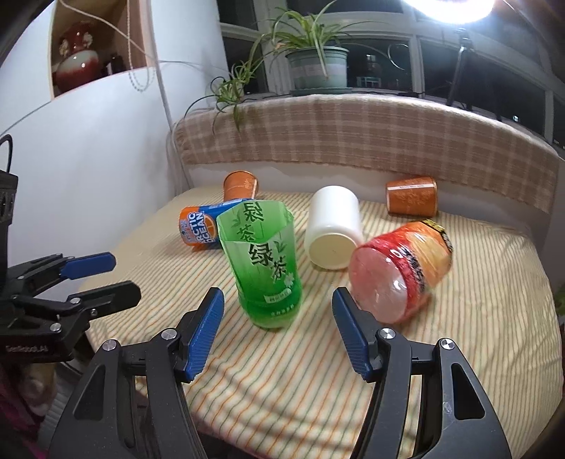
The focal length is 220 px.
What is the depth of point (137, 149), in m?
0.429
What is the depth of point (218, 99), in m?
0.353
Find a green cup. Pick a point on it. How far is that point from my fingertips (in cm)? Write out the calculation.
Where the fingertips would meet: at (280, 293), depth: about 12.9 cm
Green cup: at (263, 268), depth: about 15.5 cm
Forward = object depth - fingertip depth = 15.5 - 12.9 = 2.6 cm
Right of the fingertips: about -1.2 cm
Down from the fingertips: about -1.1 cm
Straight-line distance = sqrt(forward^2 + right^2 + down^2) = sqrt(2.6^2 + (-1.2)^2 + (-1.1)^2) = 3.1 cm
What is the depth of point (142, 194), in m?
0.474
